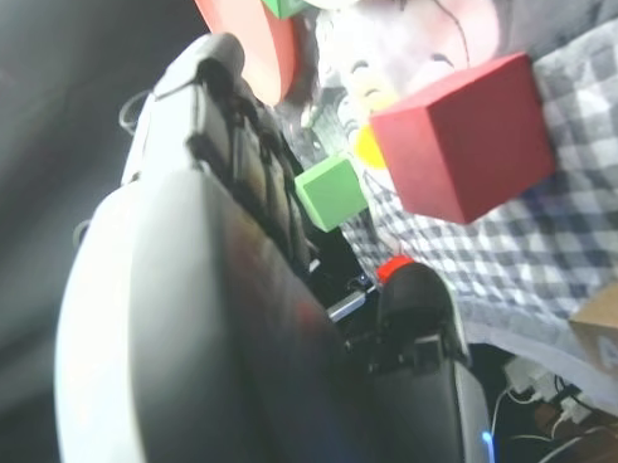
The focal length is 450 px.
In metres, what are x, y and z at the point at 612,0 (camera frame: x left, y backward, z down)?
(-0.081, -0.114, -0.062)

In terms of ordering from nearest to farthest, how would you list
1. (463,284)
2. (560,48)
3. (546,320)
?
(560,48)
(546,320)
(463,284)

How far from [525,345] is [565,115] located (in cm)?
15.4

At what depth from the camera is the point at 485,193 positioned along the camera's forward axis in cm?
15.6

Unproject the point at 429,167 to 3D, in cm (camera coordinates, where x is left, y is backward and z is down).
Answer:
(-4.4, -16.1, -2.3)

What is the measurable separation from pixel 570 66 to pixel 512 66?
0.02 meters

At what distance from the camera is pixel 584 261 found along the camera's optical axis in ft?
0.57

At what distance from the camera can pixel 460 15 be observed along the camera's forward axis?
6.49 inches

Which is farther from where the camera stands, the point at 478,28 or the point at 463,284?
the point at 463,284

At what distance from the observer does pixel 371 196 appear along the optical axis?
0.38 metres

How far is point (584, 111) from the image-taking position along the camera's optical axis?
138 millimetres

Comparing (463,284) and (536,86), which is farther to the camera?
(463,284)

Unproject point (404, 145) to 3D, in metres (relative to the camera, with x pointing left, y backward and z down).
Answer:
(-0.036, -0.169, -0.033)

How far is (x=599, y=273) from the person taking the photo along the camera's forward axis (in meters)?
0.17

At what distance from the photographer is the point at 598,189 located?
0.15m

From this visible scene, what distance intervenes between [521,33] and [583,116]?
0.114ft

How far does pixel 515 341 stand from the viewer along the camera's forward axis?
0.852 ft

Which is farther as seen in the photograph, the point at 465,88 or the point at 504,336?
the point at 504,336

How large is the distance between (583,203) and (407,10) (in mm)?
108

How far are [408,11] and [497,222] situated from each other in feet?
0.35

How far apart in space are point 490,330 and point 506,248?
0.319 ft

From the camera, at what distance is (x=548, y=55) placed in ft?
0.46

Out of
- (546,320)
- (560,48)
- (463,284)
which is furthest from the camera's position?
(463,284)
